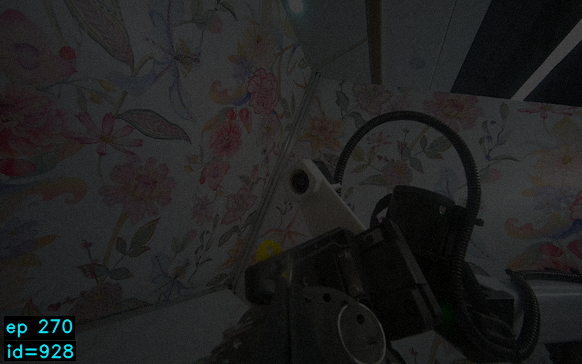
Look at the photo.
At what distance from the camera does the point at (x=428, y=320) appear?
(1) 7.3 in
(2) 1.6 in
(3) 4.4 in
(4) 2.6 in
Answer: 3
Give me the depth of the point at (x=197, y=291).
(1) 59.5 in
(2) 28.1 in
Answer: 2
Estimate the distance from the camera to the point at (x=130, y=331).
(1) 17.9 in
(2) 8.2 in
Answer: 1
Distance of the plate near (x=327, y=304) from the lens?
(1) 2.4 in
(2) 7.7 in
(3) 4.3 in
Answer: 3
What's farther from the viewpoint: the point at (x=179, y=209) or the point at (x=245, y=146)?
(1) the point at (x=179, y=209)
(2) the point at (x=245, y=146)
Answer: 2
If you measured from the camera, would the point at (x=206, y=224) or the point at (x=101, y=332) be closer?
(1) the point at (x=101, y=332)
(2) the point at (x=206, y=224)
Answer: 1
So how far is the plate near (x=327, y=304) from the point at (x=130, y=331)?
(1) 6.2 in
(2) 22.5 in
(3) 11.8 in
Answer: 2
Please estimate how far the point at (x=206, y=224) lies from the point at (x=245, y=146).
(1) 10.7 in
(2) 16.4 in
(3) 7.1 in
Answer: 1
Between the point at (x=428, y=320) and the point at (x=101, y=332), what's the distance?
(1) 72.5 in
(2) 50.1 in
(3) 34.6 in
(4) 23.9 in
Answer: 4
